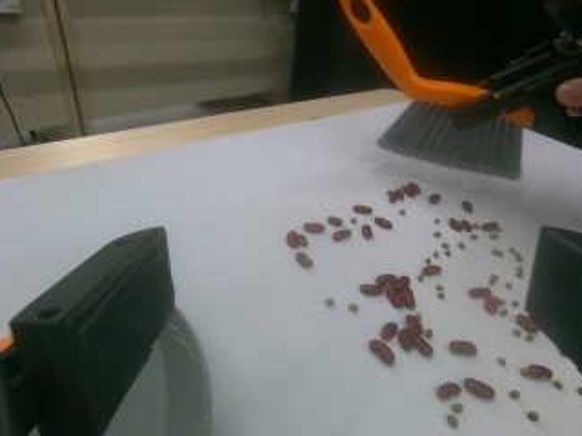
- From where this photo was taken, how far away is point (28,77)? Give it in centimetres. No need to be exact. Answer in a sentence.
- Point (28,77) lies at roughly 122 cm from the camera.
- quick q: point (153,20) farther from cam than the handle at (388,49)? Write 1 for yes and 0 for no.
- 1
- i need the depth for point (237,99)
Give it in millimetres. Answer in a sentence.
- Measured from the camera, point (237,99) is 1741 mm away.
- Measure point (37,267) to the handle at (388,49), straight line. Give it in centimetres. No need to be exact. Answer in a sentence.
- The real-world distance between point (37,267) and the handle at (388,49) is approximately 31 cm.
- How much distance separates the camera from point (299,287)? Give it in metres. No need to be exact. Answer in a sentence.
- The camera sees point (299,287) at a depth of 0.26 m.
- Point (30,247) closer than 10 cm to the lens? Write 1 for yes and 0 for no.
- 0
